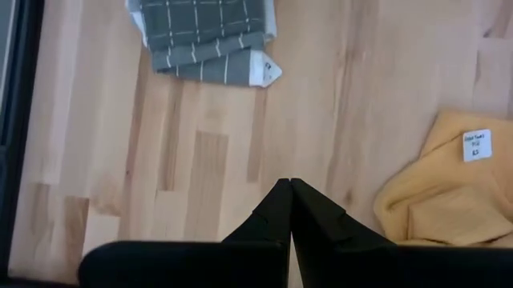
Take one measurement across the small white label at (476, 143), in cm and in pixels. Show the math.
True size ≈ 3.6 cm
Endpoints: (476, 131), (478, 159)
Size in pixels = sqrt((478 - 476)^2 + (159 - 131)^2) = 28 px
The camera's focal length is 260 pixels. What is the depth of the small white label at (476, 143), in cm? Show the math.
Distance from the camera = focal length * true size / size in pixels = 260 * 3.6 / 28 = 33.4 cm
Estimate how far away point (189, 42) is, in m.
0.323
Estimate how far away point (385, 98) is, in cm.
33.8
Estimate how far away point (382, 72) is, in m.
0.340
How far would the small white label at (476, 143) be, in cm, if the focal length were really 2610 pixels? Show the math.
Distance from the camera = focal length * true size / size in pixels = 2610 * 3.6 / 28 = 335.6 cm
